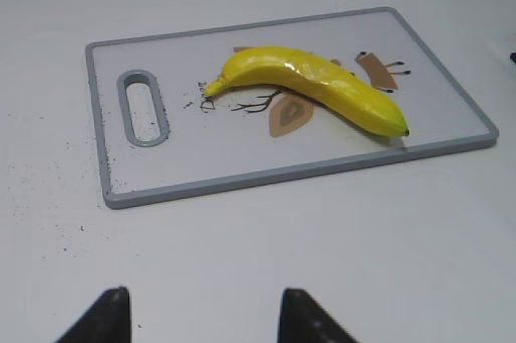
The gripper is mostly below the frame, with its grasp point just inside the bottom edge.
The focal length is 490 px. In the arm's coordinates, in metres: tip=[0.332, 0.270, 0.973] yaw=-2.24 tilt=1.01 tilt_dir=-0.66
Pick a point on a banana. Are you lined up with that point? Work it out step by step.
Banana: pixel (297, 70)
Where the gripper would land if it went straight down: below the image
Error right in the image ≈ 0.088 m
Error up in the image ≈ 0.329 m
Image right, in the arm's axes = (cos(yaw), sin(yaw)) = (cos(-2.24), sin(-2.24)) = (-0.620, -0.784)
Image up, in the arm's axes = (-sin(yaw), cos(yaw)) = (0.784, -0.620)
Move = error right · image right + error up · image up = 0.088 · (-0.620, -0.784) + 0.329 · (0.784, -0.620) = (0.203, -0.273) m
New position = tip + move = (0.332, 0.270) + (0.203, -0.273) = (0.535, -0.003) m
Length of the move = √(0.203² + (-0.273)²) = 0.340 m
Lined up (within 0.02 m)? 0.340 ≥ 0.02, so no
